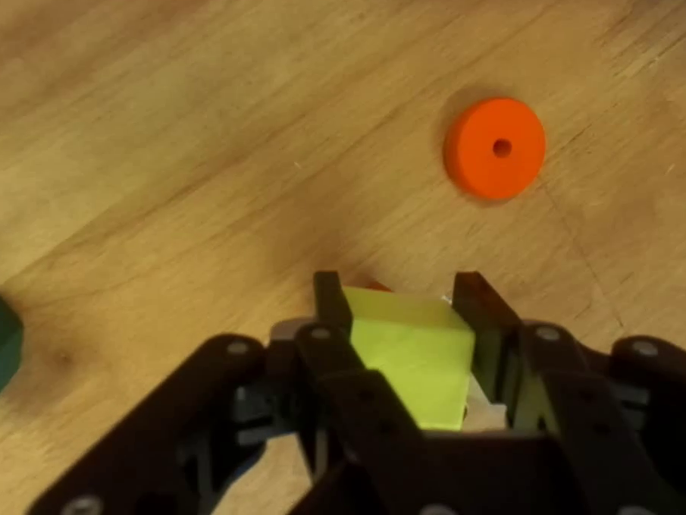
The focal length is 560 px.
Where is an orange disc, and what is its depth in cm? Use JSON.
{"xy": [497, 140], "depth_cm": 20.5}
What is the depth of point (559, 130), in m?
0.217
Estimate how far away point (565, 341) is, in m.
0.125
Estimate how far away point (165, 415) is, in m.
0.098
